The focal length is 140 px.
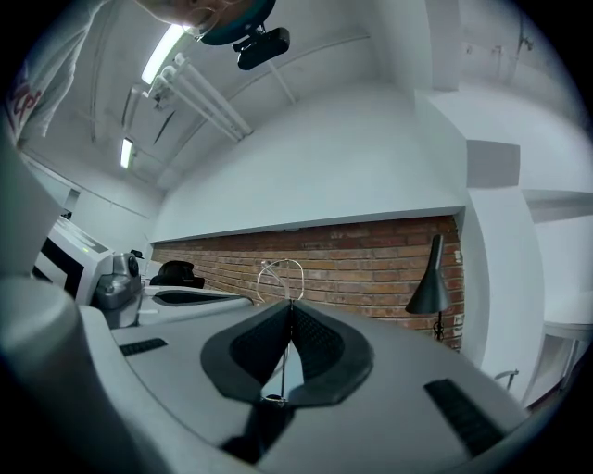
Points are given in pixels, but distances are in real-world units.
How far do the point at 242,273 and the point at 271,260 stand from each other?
29.9cm

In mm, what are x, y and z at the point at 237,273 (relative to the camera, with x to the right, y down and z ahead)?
(-475, 328, 1082)

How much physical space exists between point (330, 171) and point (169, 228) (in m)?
2.897

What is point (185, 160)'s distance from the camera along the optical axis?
239.7 centimetres

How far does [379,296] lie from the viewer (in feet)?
1.964

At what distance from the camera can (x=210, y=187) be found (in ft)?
5.155

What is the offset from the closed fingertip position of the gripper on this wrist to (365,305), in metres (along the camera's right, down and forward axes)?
(0.358, 0.305, 0.509)

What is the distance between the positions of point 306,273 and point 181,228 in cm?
197.7

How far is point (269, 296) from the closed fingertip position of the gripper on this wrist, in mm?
874

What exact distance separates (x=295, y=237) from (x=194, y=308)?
85.1cm

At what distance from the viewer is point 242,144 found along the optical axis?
1.562 metres

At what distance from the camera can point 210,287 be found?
1.203 meters

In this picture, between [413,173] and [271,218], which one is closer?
[413,173]

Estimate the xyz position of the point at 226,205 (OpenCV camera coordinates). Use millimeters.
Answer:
(-646, -261, 1225)

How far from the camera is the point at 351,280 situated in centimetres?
68.7

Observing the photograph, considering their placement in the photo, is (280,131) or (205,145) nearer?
(280,131)

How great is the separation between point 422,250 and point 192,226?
215.3 centimetres

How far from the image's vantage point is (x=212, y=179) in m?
1.632

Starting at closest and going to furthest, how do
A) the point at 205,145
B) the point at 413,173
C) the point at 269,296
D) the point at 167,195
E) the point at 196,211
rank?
the point at 413,173 → the point at 269,296 → the point at 196,211 → the point at 205,145 → the point at 167,195

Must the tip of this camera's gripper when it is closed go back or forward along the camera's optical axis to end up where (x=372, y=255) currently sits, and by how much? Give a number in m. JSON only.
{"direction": "forward", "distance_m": 0.572}

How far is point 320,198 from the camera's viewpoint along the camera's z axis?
77.3 centimetres

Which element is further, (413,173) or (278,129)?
(278,129)

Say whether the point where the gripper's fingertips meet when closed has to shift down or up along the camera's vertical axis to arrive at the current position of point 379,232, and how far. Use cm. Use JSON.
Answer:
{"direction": "up", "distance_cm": 5.8}

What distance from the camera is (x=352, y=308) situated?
0.638 m

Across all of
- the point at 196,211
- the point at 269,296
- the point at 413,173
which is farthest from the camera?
the point at 196,211

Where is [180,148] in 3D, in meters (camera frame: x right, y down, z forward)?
(-2.322, -1.721, 2.085)

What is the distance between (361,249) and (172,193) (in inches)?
166.40
